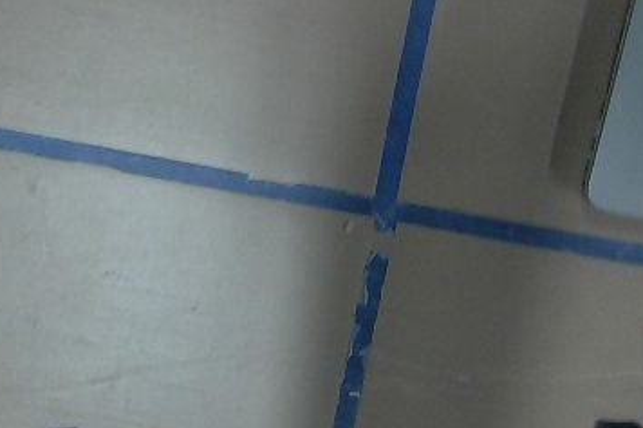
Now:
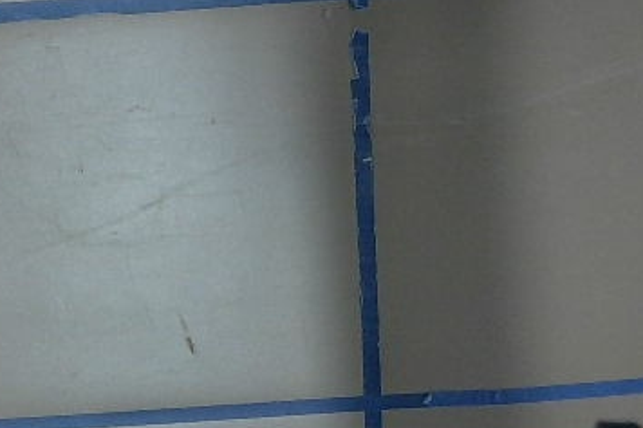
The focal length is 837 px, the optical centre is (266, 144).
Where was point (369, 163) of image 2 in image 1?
[355, 398]
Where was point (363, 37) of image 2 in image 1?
[382, 262]
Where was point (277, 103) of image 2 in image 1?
[268, 309]
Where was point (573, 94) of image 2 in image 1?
[603, 384]
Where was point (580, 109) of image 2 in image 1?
[607, 402]
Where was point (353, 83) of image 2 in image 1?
[359, 308]
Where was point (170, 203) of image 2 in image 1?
[124, 384]
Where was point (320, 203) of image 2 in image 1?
[290, 427]
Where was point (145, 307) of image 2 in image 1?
out of view
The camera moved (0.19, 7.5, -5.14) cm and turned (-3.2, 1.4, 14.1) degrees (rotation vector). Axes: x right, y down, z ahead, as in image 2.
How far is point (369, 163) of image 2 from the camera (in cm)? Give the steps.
Match in image 1: (355, 398)
Lens distortion: small
Without the rotation = (355, 398) rotated by (3.2, -1.4, -14.1) degrees = (386, 321)
Shift in y = 321 − 163 = 158 px
Pixels from centre = 321 − 144 = 177 px
Depth = (focal length × move down − pixels from centre × move ahead) ÷ shift = (837 × 7.5 − 177 × (-5.14)) ÷ 158 = (6277.5 − (-909.78)) ÷ 158 = 7187.28 ÷ 158 = 45.5 cm
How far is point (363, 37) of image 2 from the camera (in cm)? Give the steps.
Match in image 1: (382, 262)
Lens distortion: small
Without the rotation = (382, 262) rotated by (3.2, -1.4, -14.1) degrees = (380, 186)
Shift in y = 186 − 37 = 149 px
Pixels from centre = 186 − 144 = 42 px
Depth = (focal length × move down − pixels from centre × move ahead) ÷ shift = (837 × 7.5 − 42 × (-5.14)) ÷ 149 = (6277.5 − (-215.88)) ÷ 149 = 6493.38 ÷ 149 = 43.6 cm
